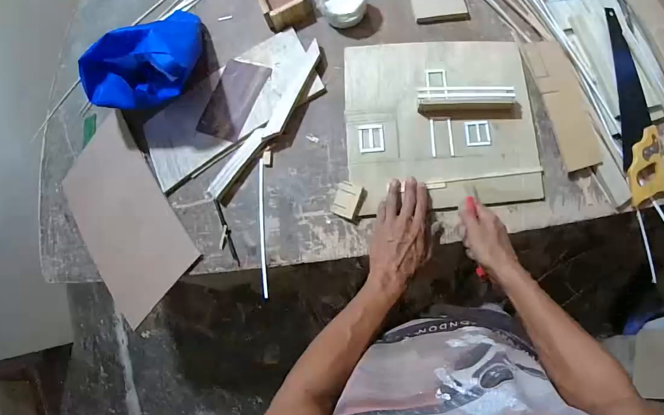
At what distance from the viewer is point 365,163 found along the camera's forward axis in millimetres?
615

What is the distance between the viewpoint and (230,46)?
688mm

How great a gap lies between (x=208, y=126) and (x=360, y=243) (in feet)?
1.181

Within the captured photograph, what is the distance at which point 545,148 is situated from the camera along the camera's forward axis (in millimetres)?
571

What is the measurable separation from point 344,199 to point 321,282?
0.866 meters

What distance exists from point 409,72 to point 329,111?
157 millimetres

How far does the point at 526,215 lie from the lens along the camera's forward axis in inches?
22.64

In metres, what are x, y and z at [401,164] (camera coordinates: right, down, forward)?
(0.114, -0.071, 0.607)

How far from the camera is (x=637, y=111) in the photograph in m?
0.518

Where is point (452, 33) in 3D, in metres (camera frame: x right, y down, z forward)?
(0.214, -0.334, 0.626)

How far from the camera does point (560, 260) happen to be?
50.10 inches

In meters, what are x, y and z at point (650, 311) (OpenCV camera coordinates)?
(1.303, 0.468, 1.085)

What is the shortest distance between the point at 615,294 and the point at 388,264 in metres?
1.287

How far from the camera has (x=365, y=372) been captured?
1.176 ft

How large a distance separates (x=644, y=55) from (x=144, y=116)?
108.9 cm

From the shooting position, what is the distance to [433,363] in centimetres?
36.6

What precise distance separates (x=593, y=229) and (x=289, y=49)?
1.298m

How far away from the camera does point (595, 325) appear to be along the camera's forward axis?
1233mm

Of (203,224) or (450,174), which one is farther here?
(203,224)
